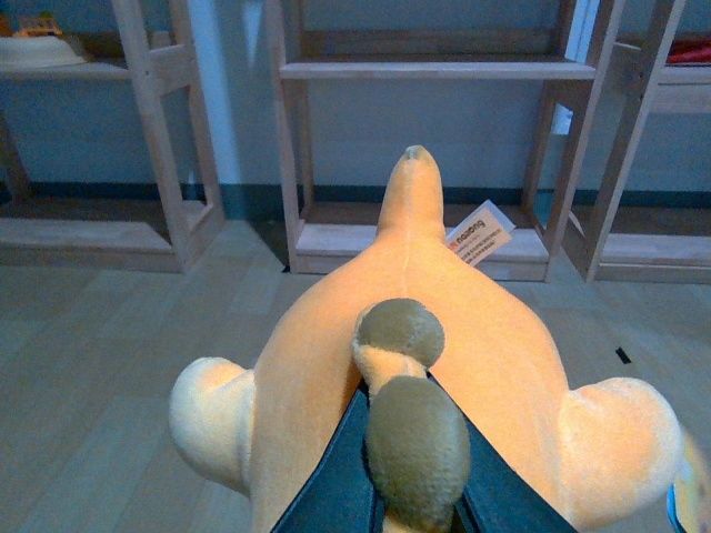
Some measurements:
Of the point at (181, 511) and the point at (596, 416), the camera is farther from the point at (181, 511).
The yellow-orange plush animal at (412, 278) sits 159 mm from the camera.
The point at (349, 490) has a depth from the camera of 61 mm.
